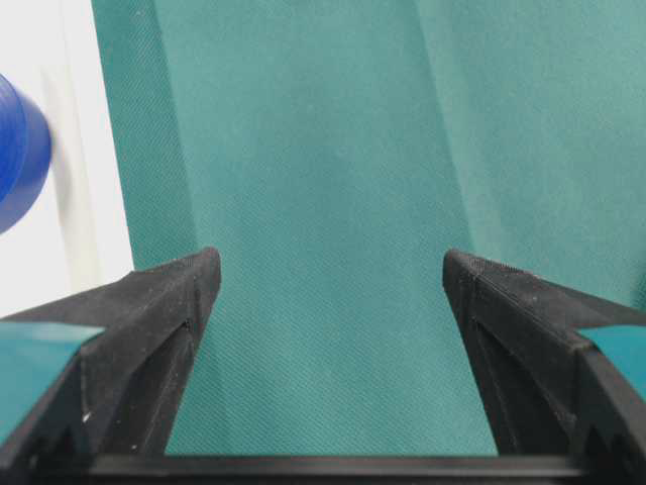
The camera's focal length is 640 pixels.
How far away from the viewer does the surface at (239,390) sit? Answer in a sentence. The distance from the camera to the surface at (239,390) is 9.6 inches.
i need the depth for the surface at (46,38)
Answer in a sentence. As far as I can tell, the surface at (46,38) is 10.8 inches from the camera.
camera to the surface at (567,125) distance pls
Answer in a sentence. In camera coordinates, the surface at (567,125) has a depth of 9.8 inches.
